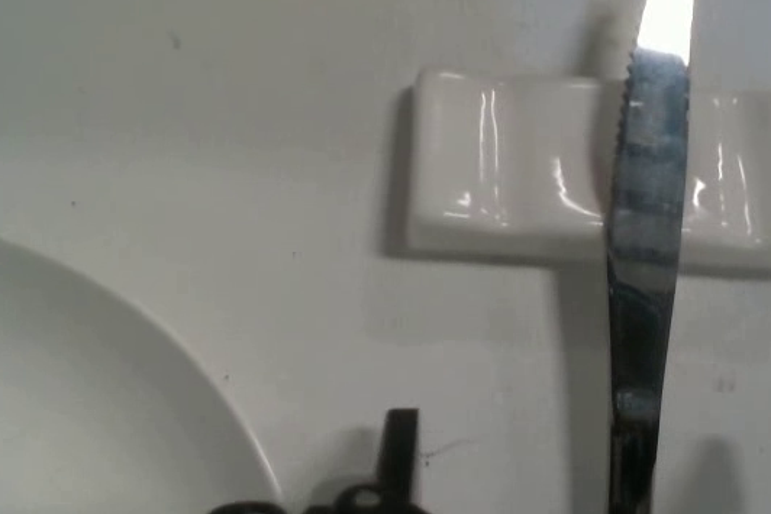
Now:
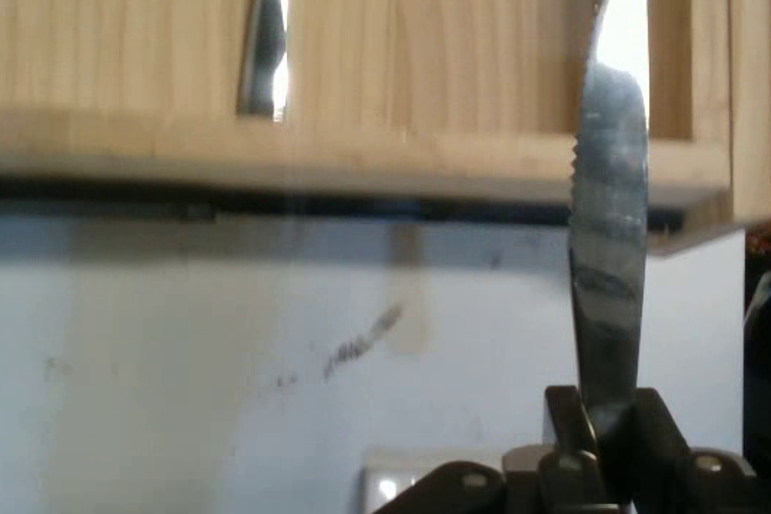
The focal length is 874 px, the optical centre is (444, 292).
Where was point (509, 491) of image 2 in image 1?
on the gripper
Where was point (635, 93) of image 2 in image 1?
moved
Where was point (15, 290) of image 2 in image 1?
out of view
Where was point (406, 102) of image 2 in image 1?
out of view
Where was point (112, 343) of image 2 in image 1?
out of view
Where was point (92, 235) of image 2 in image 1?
out of view
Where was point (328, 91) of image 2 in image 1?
out of view
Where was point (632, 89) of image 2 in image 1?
moved
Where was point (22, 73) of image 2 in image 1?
out of view
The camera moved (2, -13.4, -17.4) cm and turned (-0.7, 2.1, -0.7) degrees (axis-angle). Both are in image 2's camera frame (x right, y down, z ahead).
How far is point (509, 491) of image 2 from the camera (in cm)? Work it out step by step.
Match in image 1: it moves with the camera, so can't triangulate
Estimated depth ~ 14.1 cm
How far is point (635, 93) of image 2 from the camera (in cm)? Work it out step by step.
Match in image 1: it moved, so can't triangulate
Estimated depth ~ 16.0 cm
